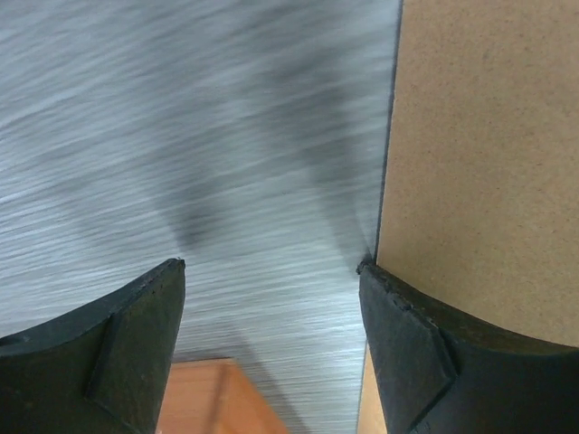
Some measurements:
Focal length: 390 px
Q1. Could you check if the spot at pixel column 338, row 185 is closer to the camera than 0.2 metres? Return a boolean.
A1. True

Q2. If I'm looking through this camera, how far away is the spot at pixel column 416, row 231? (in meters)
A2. 0.134 metres

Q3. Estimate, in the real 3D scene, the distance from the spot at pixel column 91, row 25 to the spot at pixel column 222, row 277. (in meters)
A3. 0.099 metres

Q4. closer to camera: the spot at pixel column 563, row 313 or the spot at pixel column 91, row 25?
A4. The spot at pixel column 91, row 25

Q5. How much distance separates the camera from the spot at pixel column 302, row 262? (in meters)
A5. 0.150 metres

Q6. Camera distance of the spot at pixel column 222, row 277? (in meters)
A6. 0.160 metres

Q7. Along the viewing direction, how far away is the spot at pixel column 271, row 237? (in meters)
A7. 0.143 metres

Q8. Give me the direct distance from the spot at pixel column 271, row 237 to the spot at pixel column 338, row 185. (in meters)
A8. 0.033 metres

